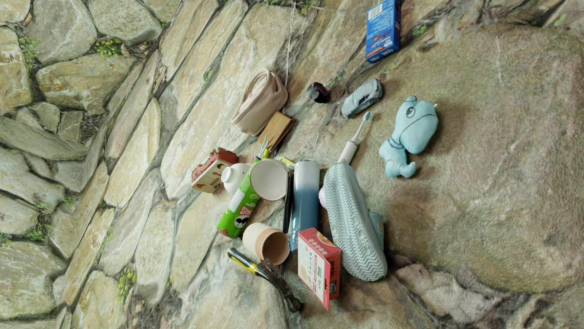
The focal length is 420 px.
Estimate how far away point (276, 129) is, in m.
1.23
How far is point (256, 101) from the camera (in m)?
1.31
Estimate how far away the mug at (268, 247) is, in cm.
103.8
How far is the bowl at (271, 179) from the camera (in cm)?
111.0
